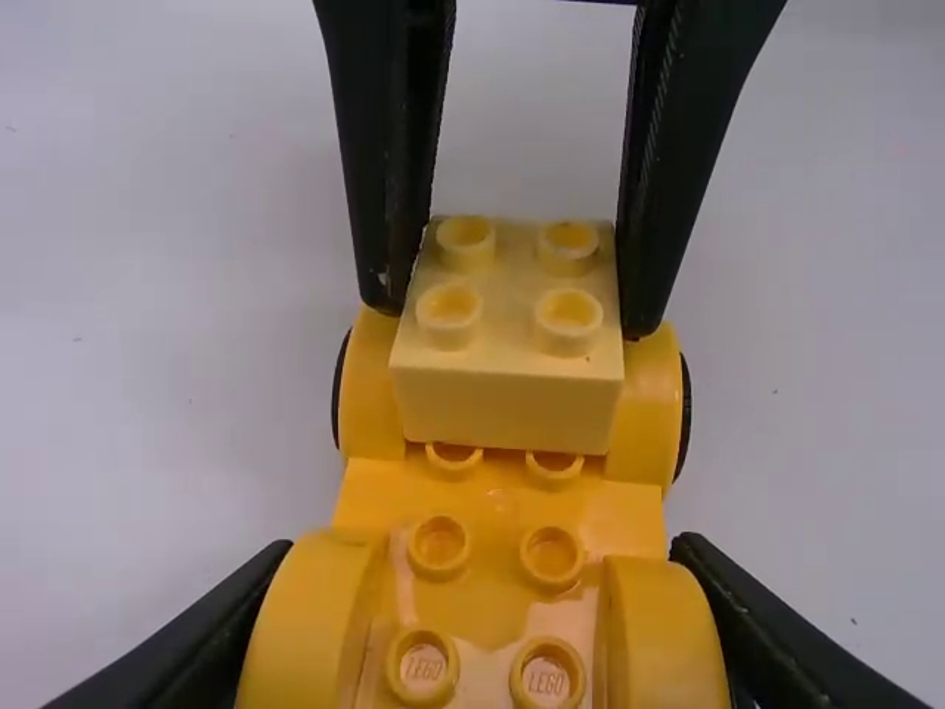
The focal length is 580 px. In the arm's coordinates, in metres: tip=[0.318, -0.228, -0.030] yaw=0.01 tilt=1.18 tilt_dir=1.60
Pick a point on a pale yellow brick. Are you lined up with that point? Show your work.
Pale yellow brick: pixel (511, 408)
Going straight down, the gripper lands at: (488, 569)
Error right in the image: about 0.005 m
Error up in the image: about 0.015 m
Image right, in the arm's axes = (cos(yaw), sin(yaw)) = (cos(0.01), sin(0.01)) = (1.000, 0.010)
Image up, in the arm's axes = (-sin(yaw), cos(yaw)) = (-0.010, 1.000)
Move = error right * image right + error up * image up = 0.005 * (1.000, 0.010) + 0.015 * (-0.010, 1.000) = (0.005, 0.015) m
New position = tip + move = (0.318, -0.228) + (0.005, 0.015) = (0.323, -0.213) m
Length of the move = sqrt(0.005^2 + 0.015^2) = 0.016 m
Lined up (within 0.02 m)? 0.016 < 0.02, so yes
